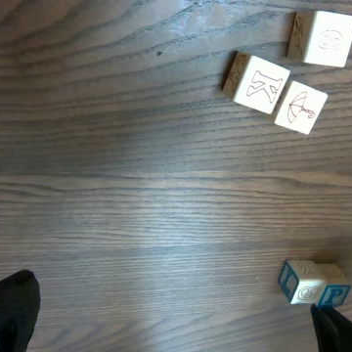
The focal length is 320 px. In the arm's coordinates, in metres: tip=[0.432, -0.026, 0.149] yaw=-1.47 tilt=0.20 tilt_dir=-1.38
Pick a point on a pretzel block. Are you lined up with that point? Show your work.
Pretzel block: pixel (302, 281)
Spot straight below the gripper: (157, 134)
Gap right in the image ~ 0.124 m
Gap up in the image ~ -0.139 m
Image right, in the arm's axes = (cos(yaw), sin(yaw)) = (cos(-1.47), sin(-1.47)) = (0.101, -0.995)
Image up, in the arm's axes = (-sin(yaw), cos(yaw)) = (0.995, 0.101)
Move = gap right * image right + gap up * image up = 0.124 * (0.101, -0.995) + (-0.139) * (0.995, 0.101) = (-0.126, -0.137) m
New position = tip + move = (0.432, -0.026) + (-0.126, -0.137) = (0.306, -0.163) m
Distance to move = sqrt((-0.126)**2 + (-0.137)**2) = 0.186 m
Lined up (within 0.02 m)? 0.186 >= 0.02, so no
